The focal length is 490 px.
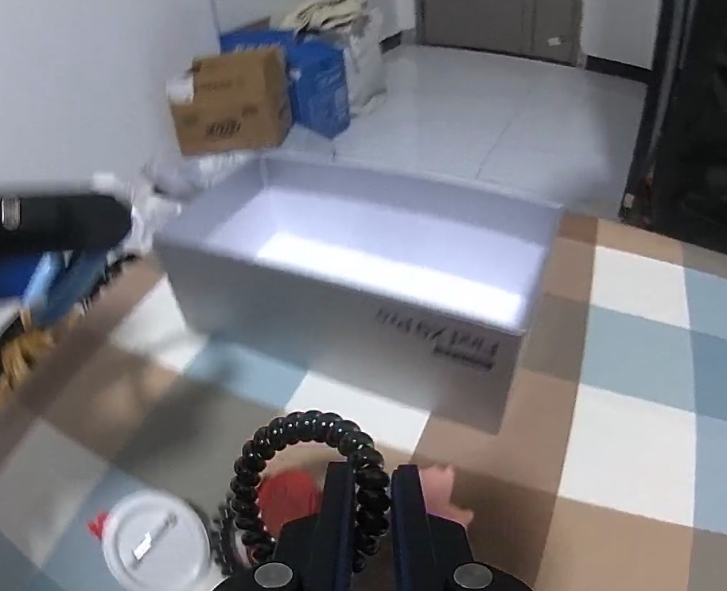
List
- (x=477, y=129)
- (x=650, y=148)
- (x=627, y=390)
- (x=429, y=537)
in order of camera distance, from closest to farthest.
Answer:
(x=429, y=537) < (x=627, y=390) < (x=650, y=148) < (x=477, y=129)

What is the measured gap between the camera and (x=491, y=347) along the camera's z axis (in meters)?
0.171

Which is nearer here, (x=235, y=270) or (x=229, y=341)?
(x=235, y=270)

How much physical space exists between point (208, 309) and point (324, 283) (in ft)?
0.276

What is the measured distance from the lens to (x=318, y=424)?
4.95 inches

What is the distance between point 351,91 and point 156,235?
1.398 metres

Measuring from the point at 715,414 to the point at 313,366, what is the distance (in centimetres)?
20.3

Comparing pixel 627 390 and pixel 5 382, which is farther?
pixel 5 382

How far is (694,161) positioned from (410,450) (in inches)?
17.22

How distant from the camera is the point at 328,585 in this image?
2.64 inches

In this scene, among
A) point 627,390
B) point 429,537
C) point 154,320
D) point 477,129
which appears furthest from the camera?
point 477,129

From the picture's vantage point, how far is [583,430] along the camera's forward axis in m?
0.197

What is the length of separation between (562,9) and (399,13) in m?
0.829

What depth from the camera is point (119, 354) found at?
0.254 m

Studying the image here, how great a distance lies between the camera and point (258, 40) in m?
1.209

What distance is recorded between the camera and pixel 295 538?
0.269 feet

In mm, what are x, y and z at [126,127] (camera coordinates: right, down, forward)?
(-571, -420, 1044)

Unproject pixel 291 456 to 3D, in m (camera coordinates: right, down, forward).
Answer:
(-0.031, 0.069, 0.202)

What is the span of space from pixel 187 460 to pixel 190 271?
90 millimetres

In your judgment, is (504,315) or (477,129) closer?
(504,315)

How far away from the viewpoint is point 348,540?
80 mm

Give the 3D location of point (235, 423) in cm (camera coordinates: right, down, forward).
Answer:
(-6.0, 5.8, 21.6)

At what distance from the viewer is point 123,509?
155mm
